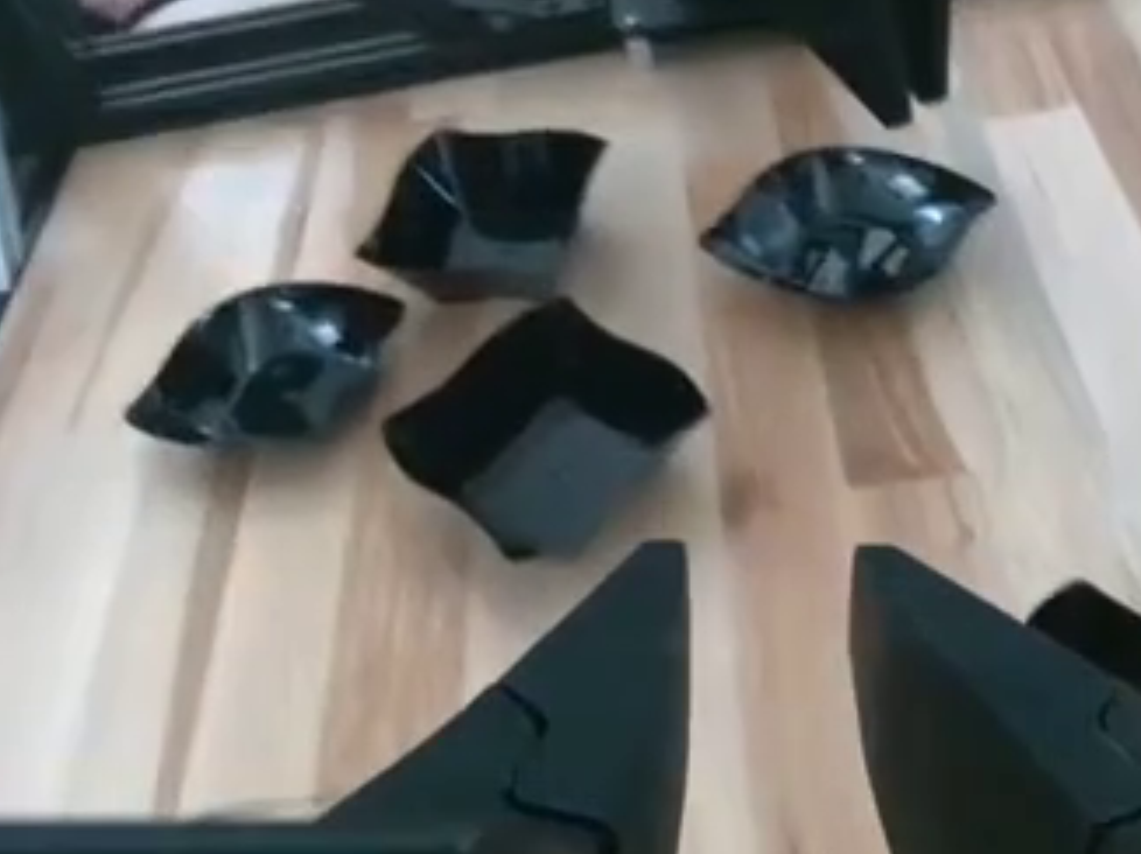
- The black plate at pixel (267, 372) stays put; if you carried the glossy black dish at pixel (533, 442) there, would you move it right or left across the image?
- left
- With the gripper fingers opening to 50 millimeters, is the glossy black dish at pixel (533, 442) too wide to fit between them? Write 1 for yes and 0 for no.
- 1
